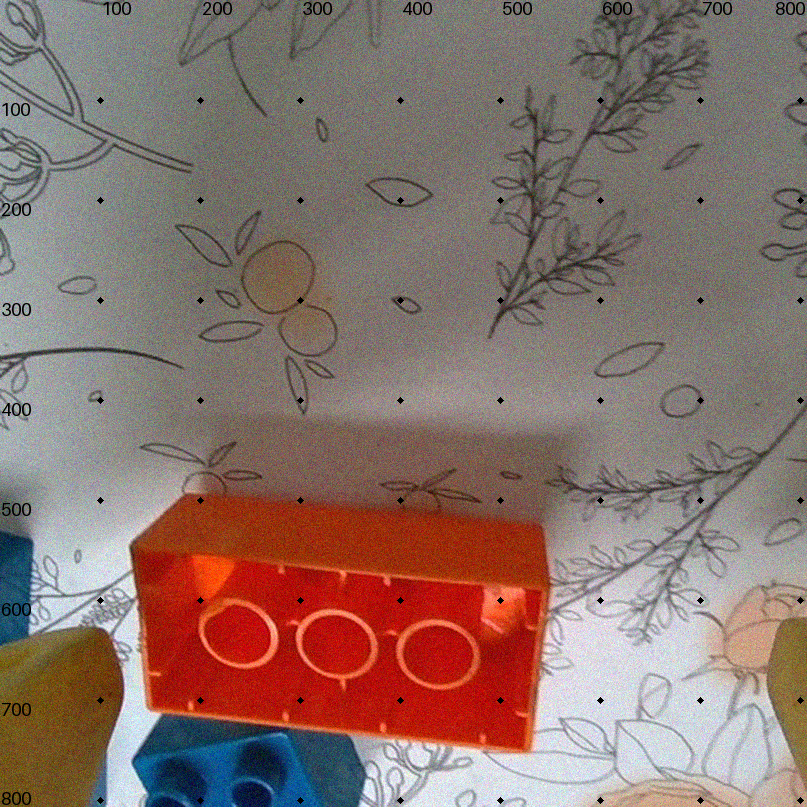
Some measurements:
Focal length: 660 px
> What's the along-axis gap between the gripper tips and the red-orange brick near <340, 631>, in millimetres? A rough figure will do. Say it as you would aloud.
Fourteen millimetres.
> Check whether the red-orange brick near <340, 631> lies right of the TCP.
No.
